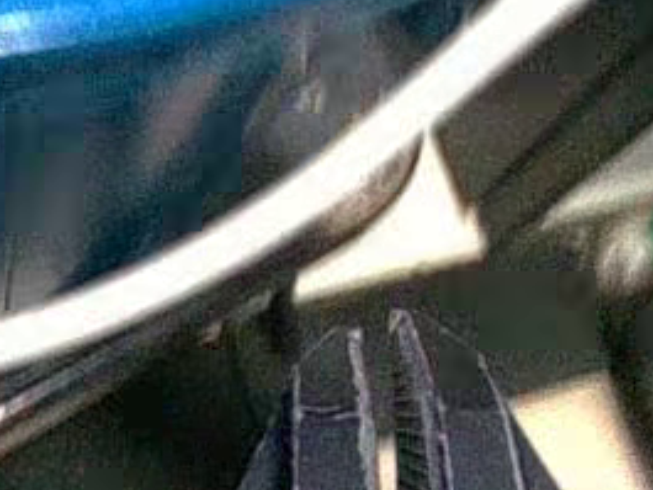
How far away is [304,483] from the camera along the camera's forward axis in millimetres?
82

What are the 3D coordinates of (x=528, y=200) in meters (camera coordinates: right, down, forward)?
(0.160, -0.035, 0.808)

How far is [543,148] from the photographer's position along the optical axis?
2.518ft

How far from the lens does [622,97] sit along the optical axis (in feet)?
2.213

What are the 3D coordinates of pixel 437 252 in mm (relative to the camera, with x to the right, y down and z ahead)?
(92, 6, 850)

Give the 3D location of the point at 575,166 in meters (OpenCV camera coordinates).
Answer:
(0.182, -0.058, 0.751)

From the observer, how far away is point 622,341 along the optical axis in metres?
0.907

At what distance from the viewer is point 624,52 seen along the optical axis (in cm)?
65.6

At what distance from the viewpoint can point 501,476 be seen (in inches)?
3.16

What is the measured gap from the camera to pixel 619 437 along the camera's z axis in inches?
35.84

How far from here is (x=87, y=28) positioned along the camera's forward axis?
119 mm

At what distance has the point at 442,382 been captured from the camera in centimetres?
8.9
